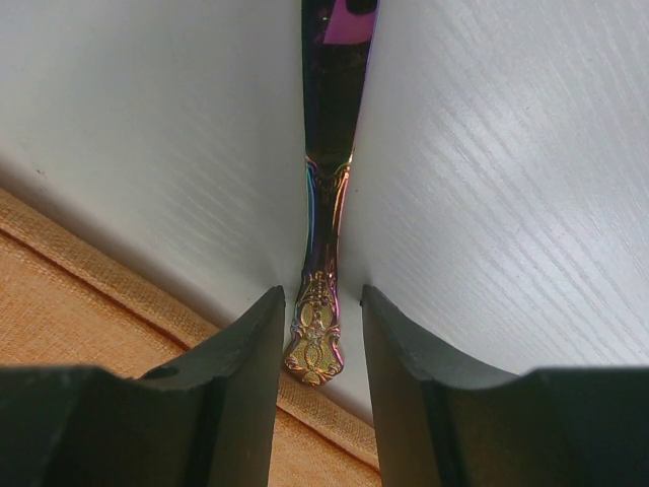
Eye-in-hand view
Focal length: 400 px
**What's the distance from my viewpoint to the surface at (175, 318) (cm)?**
14.7 centimetres

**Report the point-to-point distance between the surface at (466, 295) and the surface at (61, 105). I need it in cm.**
14.7 centimetres

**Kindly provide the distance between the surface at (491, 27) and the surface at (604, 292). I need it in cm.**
10.0 centimetres

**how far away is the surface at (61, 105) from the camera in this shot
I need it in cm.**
11.8 centimetres

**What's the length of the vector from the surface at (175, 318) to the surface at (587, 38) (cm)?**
15.2 centimetres

